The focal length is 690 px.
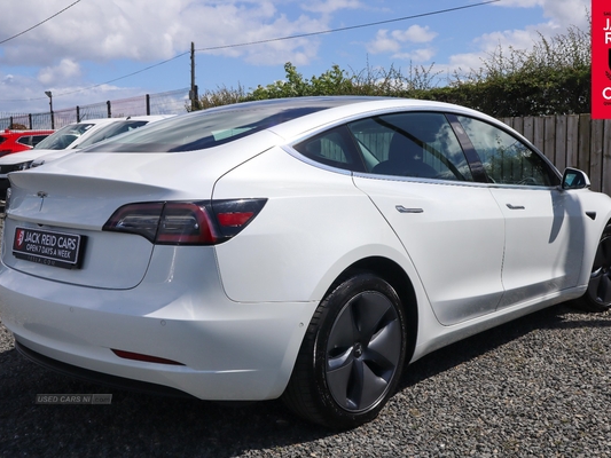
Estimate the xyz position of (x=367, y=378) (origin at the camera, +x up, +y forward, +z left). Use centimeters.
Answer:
(-67, 312, -28)

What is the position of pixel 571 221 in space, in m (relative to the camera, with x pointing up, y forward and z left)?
(0.05, 4.55, -1.75)

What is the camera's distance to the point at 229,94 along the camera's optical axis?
16.1 meters

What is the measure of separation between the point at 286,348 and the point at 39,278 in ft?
3.66

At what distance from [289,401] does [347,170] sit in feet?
3.45

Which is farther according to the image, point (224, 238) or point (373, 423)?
point (373, 423)

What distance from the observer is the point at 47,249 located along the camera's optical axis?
9.75 ft

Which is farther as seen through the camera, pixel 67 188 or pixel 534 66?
pixel 534 66

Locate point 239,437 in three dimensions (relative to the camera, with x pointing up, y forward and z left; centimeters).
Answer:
(-93, 308, 29)

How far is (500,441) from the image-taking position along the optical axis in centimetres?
300

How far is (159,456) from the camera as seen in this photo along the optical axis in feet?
9.60

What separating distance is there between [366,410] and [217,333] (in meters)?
0.91

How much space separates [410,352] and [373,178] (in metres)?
0.89

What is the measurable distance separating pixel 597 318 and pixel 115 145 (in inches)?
144

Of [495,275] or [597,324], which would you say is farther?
[597,324]

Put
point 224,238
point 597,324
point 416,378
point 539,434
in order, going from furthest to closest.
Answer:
point 597,324
point 416,378
point 539,434
point 224,238

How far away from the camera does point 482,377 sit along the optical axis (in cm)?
380

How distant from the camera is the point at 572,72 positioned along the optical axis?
8.37 m

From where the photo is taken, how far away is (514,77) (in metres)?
8.92

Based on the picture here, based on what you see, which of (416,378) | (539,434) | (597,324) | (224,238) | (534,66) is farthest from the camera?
(534,66)

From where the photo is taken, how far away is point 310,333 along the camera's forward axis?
2.82 meters

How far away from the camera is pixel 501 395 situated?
3.53m

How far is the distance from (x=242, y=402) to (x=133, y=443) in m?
0.62
